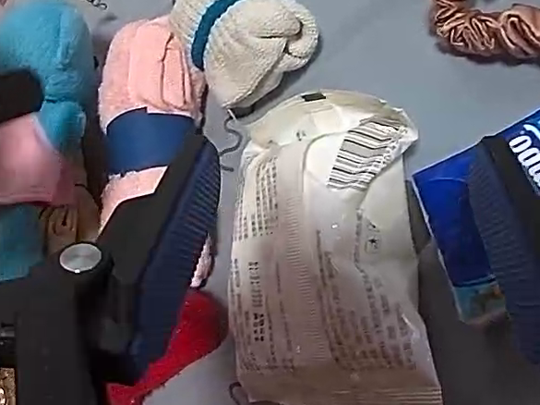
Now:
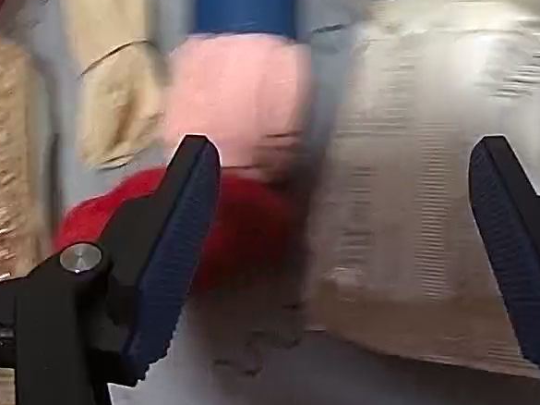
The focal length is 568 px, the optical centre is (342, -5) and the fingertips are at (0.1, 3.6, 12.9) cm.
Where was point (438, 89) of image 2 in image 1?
[298, 190]
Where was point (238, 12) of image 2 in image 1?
[147, 150]
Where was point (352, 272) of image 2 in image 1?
[263, 348]
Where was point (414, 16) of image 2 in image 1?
[280, 131]
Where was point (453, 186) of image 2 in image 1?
[317, 267]
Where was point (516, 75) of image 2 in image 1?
[359, 167]
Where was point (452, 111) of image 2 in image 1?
[310, 207]
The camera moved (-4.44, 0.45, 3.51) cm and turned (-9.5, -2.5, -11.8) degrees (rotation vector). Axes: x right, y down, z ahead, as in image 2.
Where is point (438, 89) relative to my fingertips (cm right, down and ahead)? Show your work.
In image 1: (298, 190)
Lens distortion: small
Corrected for the turn = (298, 190) rotated by (9.5, 2.5, 11.8) degrees = (296, 80)
Parallax in x = 296 − 438 = -142 px
Pixels from centre = 296 − 342 = -46 px
Depth = (focal length × move right − pixels from centre × move ahead) / parallax = (568 × (-4.44) − (-46) × 3.51) / (-142) = (-2521.92 − (-161.46)) / (-142) = -2360.46 / (-142) = 16.6 cm
Right of the camera = (x − centre x) × depth / focal length = (438 − 342) × 16.6 / 568 = 2.8 cm
Down from the camera = (y − centre y) × depth / focal length = (89 − (-5)) × 16.6 / 568 = 2.7 cm
Offset = (right, down, depth) − fingertips = (2.8, 2.7, 16.6) − (0.1, 3.6, 12.9) = (2.7, -0.9, 3.7) cm
Between the fingers? no
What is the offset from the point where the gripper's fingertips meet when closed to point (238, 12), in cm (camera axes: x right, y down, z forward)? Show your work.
In image 1: (147, 150)
Lens distortion: too large to triangulate
Depth ≈ 19.5 cm
Right of the camera = (x − centre x) × depth / focal length = (238 − 342) × 19.5 / 568 = -3.6 cm
Down from the camera = (y − centre y) × depth / focal length = (12 − (-5)) × 19.5 / 568 = 0.6 cm
Offset = (right, down, depth) − fingertips = (-3.6, 0.6, 19.5) − (0.1, 3.6, 12.9) = (-3.7, -3.0, 6.6) cm
Between the fingers? no
